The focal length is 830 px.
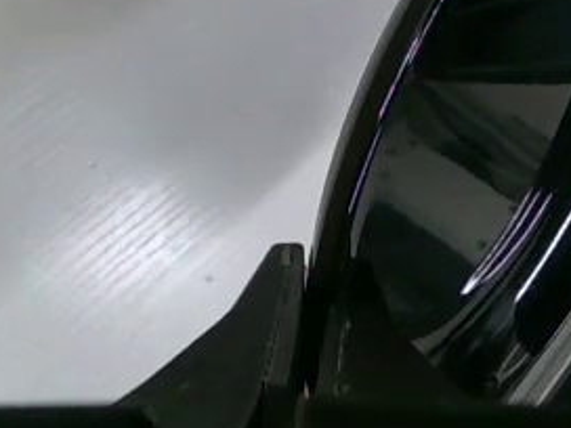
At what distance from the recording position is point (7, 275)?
1.002ft

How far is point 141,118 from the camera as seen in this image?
1.079 feet

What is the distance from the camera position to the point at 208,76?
345 millimetres

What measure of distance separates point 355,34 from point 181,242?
132 millimetres

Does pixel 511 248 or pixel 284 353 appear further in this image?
pixel 511 248

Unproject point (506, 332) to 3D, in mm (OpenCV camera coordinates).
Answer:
(60, 32, 221)

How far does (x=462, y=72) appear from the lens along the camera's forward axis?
0.571 ft

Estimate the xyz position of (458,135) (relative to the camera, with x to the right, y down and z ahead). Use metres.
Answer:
(0.039, -0.018, 0.183)

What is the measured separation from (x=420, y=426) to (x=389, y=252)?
0.15 m

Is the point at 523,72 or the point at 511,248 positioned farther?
the point at 511,248

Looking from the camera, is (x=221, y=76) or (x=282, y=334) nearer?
(x=282, y=334)

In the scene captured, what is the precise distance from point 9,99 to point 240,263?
0.12 meters

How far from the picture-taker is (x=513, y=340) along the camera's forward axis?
223mm

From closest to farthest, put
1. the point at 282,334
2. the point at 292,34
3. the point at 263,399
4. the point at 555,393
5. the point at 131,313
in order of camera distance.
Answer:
the point at 263,399
the point at 282,334
the point at 131,313
the point at 292,34
the point at 555,393

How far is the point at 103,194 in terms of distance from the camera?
0.32 metres

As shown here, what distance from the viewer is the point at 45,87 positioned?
0.994 ft

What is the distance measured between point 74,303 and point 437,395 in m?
0.26

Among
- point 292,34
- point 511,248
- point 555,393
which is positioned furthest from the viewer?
point 555,393

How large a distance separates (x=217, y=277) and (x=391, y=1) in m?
0.16

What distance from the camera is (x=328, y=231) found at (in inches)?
5.04

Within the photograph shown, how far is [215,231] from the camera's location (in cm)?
35.9

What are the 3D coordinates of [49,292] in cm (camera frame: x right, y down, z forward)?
(-8.7, 2.9, 31.6)

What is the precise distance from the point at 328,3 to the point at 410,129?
0.23 metres
